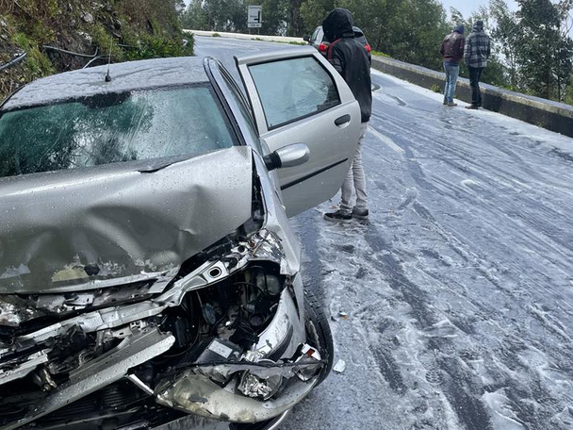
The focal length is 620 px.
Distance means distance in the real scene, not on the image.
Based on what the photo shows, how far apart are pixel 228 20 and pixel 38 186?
59841 mm

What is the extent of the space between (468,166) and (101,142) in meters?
5.75

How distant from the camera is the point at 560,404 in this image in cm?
328

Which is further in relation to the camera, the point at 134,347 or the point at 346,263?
the point at 346,263

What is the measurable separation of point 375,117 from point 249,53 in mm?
6972

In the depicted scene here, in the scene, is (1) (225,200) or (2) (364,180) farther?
(2) (364,180)

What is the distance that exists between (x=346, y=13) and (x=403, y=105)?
25.3 ft

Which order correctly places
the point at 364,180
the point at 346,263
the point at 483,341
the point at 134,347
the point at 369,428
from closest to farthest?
the point at 134,347 → the point at 369,428 → the point at 483,341 → the point at 346,263 → the point at 364,180

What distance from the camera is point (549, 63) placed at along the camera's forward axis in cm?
2081

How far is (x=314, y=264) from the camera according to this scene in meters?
5.15

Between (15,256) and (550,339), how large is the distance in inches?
125

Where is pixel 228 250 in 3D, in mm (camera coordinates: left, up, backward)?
(261, -160, -2812)

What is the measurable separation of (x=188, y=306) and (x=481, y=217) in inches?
163

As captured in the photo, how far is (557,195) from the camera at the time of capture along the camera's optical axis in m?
6.97

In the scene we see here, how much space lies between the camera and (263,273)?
9.35ft

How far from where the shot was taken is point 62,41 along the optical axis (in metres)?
10.7

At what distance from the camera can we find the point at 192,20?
6215cm

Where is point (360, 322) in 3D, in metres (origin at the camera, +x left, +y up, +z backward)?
(-0.51, -0.73, -4.21)

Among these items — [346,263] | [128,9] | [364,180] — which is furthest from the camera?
[128,9]

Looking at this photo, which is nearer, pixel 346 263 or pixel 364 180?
pixel 346 263

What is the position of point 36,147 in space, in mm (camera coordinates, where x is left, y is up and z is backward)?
(1451, 391, -3660)

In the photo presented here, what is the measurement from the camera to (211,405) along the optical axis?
2.43m

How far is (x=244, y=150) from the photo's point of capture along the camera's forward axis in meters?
3.09
